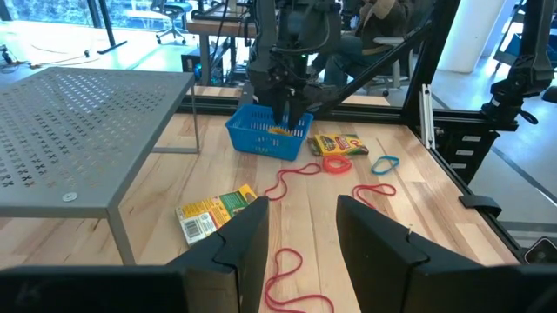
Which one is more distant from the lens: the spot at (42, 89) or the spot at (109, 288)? The spot at (42, 89)
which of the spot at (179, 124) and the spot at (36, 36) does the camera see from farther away The spot at (36, 36)
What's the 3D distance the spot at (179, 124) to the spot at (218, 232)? Approximately 611 millimeters
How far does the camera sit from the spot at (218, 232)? Approximately 74 millimeters
